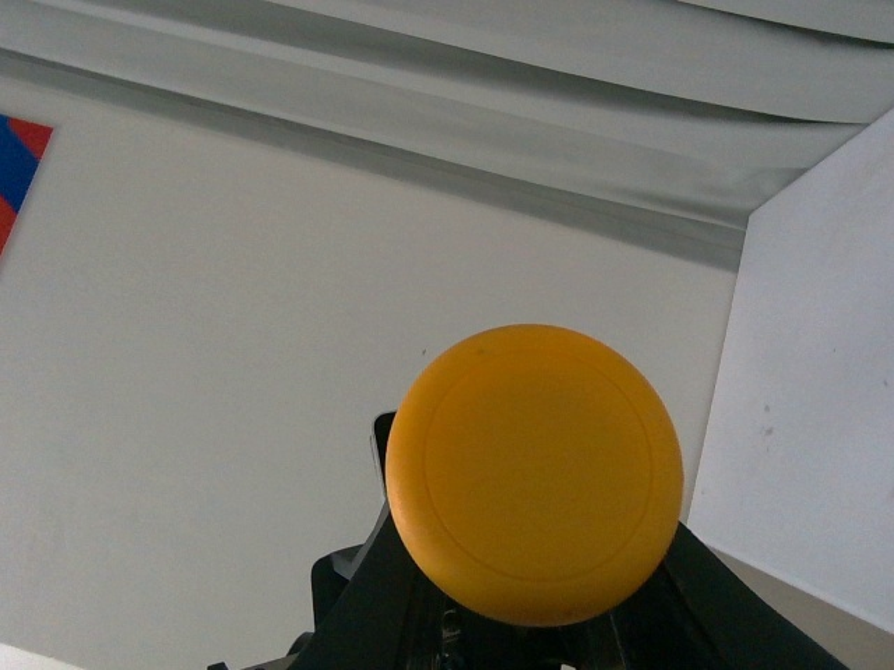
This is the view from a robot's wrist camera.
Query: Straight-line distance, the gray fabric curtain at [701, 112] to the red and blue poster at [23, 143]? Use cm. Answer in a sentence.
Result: The estimated distance from the red and blue poster at [23, 143] to the gray fabric curtain at [701, 112] is 97.5 cm.
